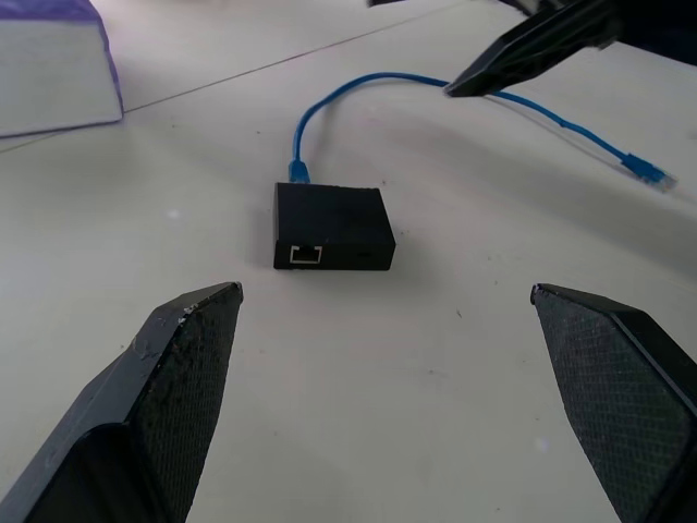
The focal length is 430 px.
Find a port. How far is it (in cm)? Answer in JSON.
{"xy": [301, 255], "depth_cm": 18.2}
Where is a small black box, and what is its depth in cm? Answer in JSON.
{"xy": [330, 228], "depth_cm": 18.5}
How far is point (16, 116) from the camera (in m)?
0.201
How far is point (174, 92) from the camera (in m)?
0.265
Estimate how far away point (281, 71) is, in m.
0.308
